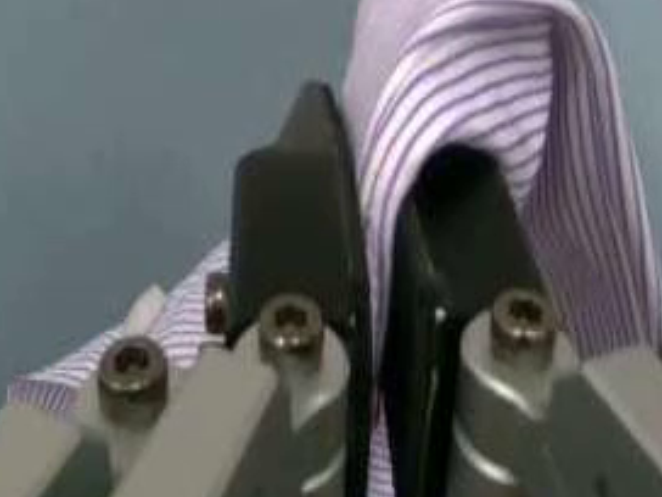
> From the camera's point of view, is the shirt seen at <514, 140> more than 200 mm away? Yes or no?
no
> What distance is pixel <451, 210> from the camera at, in mm? No need to be exact.
115 mm
> Please identify which of pixel <1, 74> and pixel <210, 166> is nearest the camera.
pixel <1, 74>
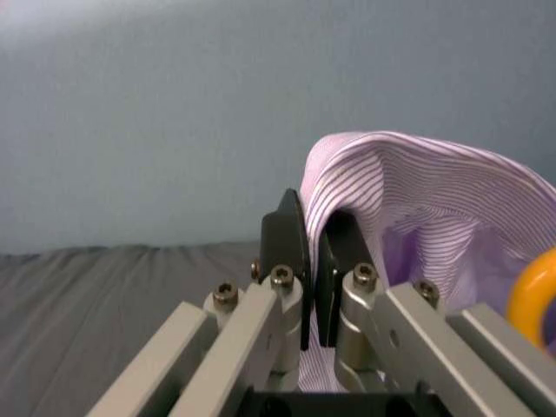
> From the camera's point of view, is the cloth seen at <417, 218> more than 59 mm away? Yes or no?
yes
> What distance is pixel <281, 236> from the camera at, in mm? No need to be exact.
112 mm
> Please identify which of pixel <183, 165> and pixel <494, 255> is nearest the camera.
pixel <494, 255>
